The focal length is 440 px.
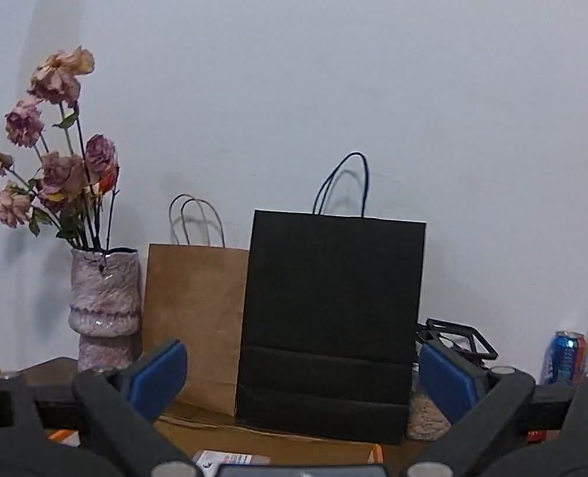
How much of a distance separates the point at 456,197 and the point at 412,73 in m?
0.223

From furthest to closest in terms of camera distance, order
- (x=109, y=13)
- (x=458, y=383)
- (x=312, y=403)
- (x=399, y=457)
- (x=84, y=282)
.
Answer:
(x=109, y=13) > (x=84, y=282) > (x=312, y=403) > (x=399, y=457) > (x=458, y=383)

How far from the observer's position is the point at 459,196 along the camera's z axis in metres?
0.668

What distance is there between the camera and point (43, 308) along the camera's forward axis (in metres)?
0.854

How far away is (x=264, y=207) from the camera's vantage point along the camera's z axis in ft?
2.420

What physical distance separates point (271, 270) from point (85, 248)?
33.8 centimetres

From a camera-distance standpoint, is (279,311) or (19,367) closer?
(279,311)

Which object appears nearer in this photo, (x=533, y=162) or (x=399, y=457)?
(x=399, y=457)

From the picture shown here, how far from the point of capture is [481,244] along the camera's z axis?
2.167 feet

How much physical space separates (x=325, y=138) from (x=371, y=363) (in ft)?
1.216

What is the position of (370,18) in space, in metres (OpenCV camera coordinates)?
(0.133, -0.393, 0.698)

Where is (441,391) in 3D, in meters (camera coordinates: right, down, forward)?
(0.041, 0.043, 0.112)

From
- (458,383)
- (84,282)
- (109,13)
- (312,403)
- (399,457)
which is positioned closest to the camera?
(458,383)

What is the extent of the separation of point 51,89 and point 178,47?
0.359 meters

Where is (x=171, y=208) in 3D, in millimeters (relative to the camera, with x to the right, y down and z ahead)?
(-224, -55, 775)

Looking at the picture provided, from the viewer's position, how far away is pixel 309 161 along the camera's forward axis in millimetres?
721

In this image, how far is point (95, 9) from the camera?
0.832 m

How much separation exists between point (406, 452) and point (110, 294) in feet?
1.743

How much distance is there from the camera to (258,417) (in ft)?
2.030

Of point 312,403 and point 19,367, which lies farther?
point 19,367

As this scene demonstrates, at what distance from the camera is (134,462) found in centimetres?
5.8

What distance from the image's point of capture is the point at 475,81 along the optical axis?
66.0 cm

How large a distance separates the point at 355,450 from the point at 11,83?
1.107 meters
